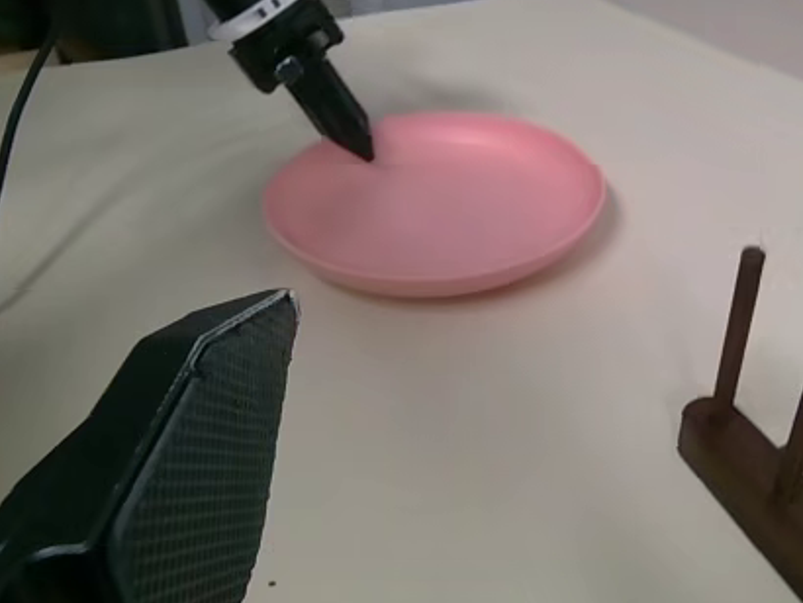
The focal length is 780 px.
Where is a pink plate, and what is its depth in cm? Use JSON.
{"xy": [472, 200], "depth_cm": 44.2}
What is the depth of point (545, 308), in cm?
36.2
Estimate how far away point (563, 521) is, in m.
0.265
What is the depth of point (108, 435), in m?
0.064
